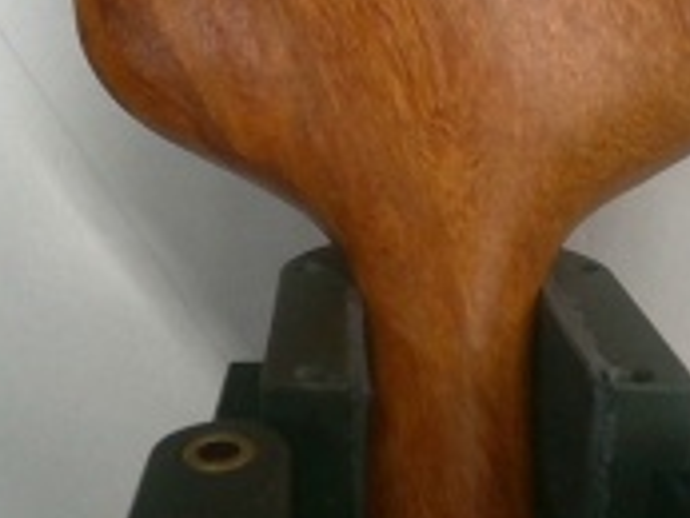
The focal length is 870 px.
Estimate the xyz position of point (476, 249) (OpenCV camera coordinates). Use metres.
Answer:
(0.012, -0.001, 0.079)

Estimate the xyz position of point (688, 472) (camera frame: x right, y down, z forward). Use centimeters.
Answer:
(2.8, 1.7, 6.9)

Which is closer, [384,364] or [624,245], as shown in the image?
[384,364]

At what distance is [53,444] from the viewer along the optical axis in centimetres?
13.6

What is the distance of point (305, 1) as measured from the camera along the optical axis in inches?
3.07

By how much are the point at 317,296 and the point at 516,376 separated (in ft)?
0.068

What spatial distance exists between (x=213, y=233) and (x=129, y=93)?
0.064 meters

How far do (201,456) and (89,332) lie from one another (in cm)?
7.6

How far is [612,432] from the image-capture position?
70 millimetres

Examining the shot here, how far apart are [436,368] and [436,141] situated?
0.021 m

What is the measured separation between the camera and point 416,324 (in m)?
0.080

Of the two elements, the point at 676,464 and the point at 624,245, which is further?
the point at 624,245

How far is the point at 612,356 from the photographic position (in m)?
0.073

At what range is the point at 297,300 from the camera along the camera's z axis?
0.085 m

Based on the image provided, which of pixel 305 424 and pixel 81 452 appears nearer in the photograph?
pixel 305 424

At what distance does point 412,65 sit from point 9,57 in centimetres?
10.2

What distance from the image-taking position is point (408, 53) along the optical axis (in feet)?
0.254

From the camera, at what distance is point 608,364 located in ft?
0.236

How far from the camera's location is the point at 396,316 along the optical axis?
0.265ft

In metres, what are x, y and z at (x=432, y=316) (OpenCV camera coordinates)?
(0.008, 0.005, 0.080)
